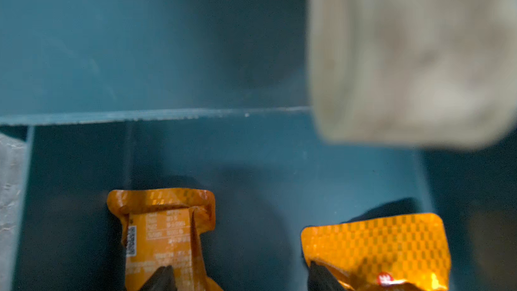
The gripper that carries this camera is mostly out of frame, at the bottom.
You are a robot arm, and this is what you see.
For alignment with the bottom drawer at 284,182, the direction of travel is right.
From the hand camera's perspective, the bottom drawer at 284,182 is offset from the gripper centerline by 2.1 centimeters up.
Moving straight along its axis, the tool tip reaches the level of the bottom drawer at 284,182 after 4.6 centimeters.
